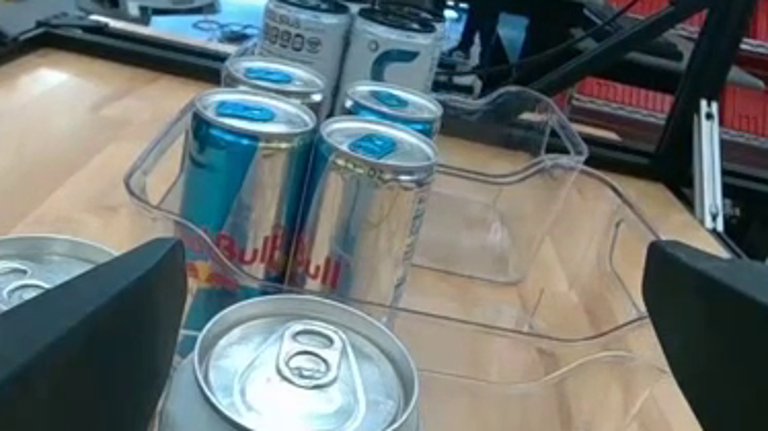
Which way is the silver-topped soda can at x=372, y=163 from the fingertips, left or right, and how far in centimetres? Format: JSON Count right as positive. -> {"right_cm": -0.8}
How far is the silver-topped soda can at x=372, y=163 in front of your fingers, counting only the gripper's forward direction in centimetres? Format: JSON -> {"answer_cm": 15.9}
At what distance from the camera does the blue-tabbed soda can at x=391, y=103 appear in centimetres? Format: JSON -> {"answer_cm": 33.9}
